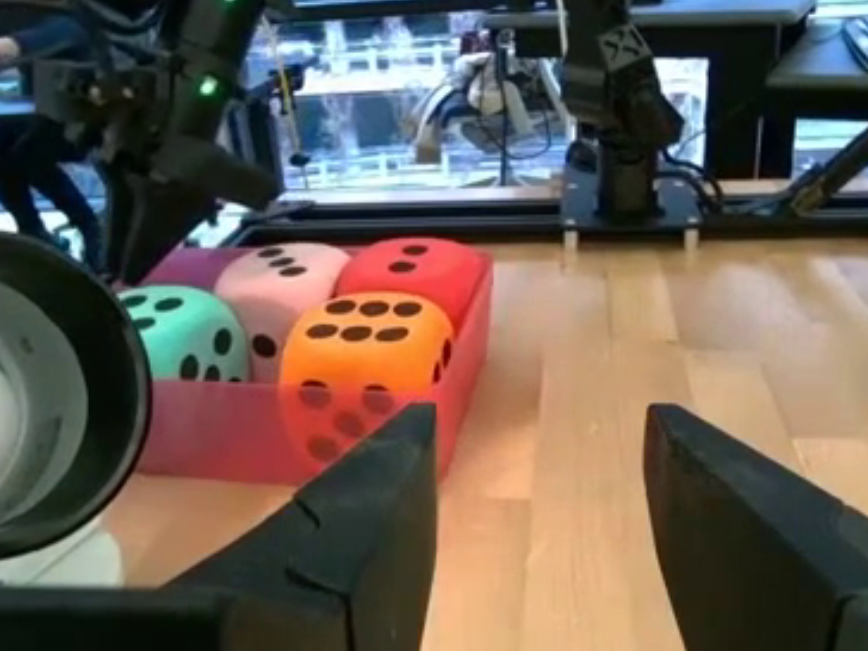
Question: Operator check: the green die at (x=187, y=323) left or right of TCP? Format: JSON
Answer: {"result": "left"}

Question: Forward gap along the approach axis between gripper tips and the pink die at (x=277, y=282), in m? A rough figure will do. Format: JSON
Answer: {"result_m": 0.36}

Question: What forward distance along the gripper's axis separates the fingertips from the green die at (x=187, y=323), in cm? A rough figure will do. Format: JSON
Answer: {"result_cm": 31}

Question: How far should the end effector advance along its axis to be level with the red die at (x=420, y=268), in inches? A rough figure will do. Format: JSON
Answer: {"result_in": 14}

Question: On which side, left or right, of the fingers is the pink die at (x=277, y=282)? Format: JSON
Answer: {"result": "left"}

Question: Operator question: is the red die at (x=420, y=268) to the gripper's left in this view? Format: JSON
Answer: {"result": true}

